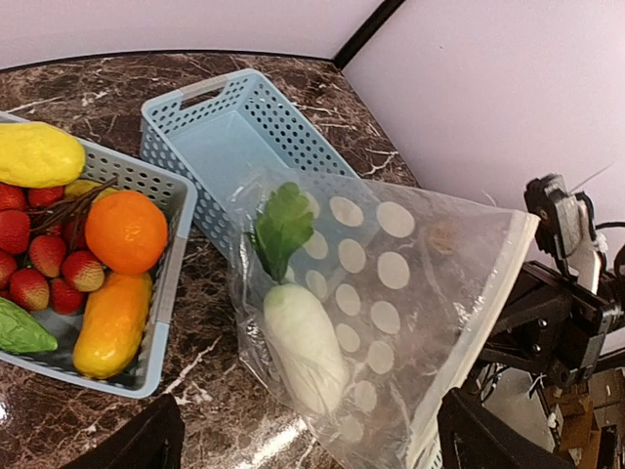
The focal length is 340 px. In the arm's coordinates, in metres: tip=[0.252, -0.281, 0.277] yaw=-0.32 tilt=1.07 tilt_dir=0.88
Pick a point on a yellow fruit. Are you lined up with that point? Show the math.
Yellow fruit: pixel (42, 156)
Going straight down, the gripper lands at: (166, 407)
Gap right in the image ≈ -0.161 m
Gap up in the image ≈ 0.166 m
Image right, in the arm's axes = (cos(yaw), sin(yaw)) = (cos(-0.32), sin(-0.32)) = (0.949, -0.315)
Image up, in the arm's axes = (-sin(yaw), cos(yaw)) = (0.315, 0.949)
Move = gap right · image right + gap up · image up = -0.161 · (0.949, -0.315) + 0.166 · (0.315, 0.949) = (-0.100, 0.208) m
Goal = tip + move = (0.252, -0.281) + (-0.100, 0.208) = (0.152, -0.073) m
Length of the move = √((-0.100)² + 0.208²) = 0.231 m
Lined up (within 0.02 m)? 0.231 ≥ 0.02, so no
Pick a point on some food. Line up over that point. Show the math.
Food: pixel (127, 227)
Going straight down, the gripper lands at: (166, 407)
Gap right in the image ≈ -0.068 m
Gap up in the image ≈ 0.130 m
Image right, in the arm's axes = (cos(yaw), sin(yaw)) = (cos(-0.32), sin(-0.32)) = (0.949, -0.315)
Image up, in the arm's axes = (-sin(yaw), cos(yaw)) = (0.315, 0.949)
Move = gap right · image right + gap up · image up = -0.068 · (0.949, -0.315) + 0.130 · (0.315, 0.949) = (-0.024, 0.145) m
Goal = tip + move = (0.252, -0.281) + (-0.024, 0.145) = (0.228, -0.136) m
Length of the move = √((-0.024)² + 0.145²) = 0.147 m
Lined up before moving (within 0.02 m)? 0.147 ≥ 0.02, so no
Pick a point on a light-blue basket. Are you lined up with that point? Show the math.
Light-blue basket: pixel (213, 141)
Going straight down, the gripper lands at: (166, 407)
Gap right in the image ≈ 0.005 m
Gap up in the image ≈ 0.354 m
Image right, in the arm's axes = (cos(yaw), sin(yaw)) = (cos(-0.32), sin(-0.32)) = (0.949, -0.315)
Image up, in the arm's axes = (-sin(yaw), cos(yaw)) = (0.315, 0.949)
Move = gap right · image right + gap up · image up = 0.005 · (0.949, -0.315) + 0.354 · (0.315, 0.949) = (0.116, 0.334) m
Goal = tip + move = (0.252, -0.281) + (0.116, 0.334) = (0.368, 0.053) m
Length of the move = √(0.116² + 0.334²) = 0.354 m
Lined up (within 0.02 m)? 0.354 ≥ 0.02, so no
